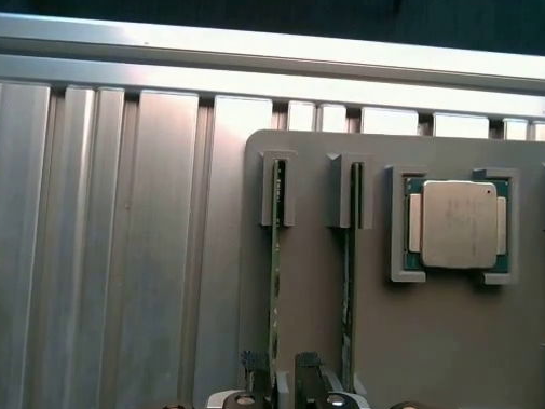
To pick up the square silver-lidded chip located at (x=459, y=208), how wide is it across?
A. 2.4 in B. 1.5 in C. 3.8 in D. 6.1 in
=> B
camera to the square silver-lidded chip located at (x=459, y=208) distance pls
A. 4.8 in B. 8.2 in
=> B
